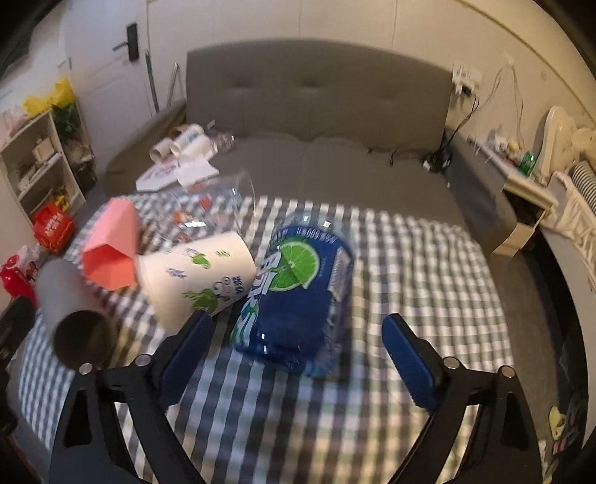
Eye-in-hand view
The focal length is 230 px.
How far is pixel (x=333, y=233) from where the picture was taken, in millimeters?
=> approximately 160 millimeters
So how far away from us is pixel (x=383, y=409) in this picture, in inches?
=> approximately 5.3 inches
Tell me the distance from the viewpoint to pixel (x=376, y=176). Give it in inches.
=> approximately 28.3 inches
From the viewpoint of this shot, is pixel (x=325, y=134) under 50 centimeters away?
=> no
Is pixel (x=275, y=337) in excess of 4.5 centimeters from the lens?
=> yes
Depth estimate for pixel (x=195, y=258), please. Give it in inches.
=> approximately 5.9 inches
